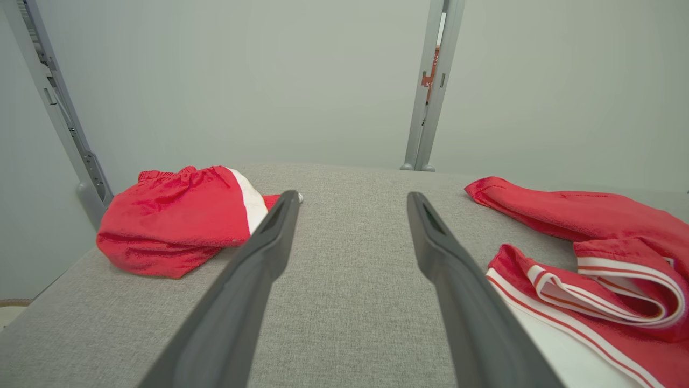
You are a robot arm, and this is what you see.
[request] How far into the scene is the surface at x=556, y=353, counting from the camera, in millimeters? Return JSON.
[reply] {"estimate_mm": 185}
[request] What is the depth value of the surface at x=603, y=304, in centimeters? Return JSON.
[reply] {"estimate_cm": 19.3}
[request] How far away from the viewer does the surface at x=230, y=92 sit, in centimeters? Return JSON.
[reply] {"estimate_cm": 69.6}
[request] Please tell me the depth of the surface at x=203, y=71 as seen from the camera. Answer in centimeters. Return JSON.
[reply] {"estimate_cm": 67.1}
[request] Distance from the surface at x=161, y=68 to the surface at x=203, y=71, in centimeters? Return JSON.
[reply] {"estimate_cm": 11.2}
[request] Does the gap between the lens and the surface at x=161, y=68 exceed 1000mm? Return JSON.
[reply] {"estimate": false}
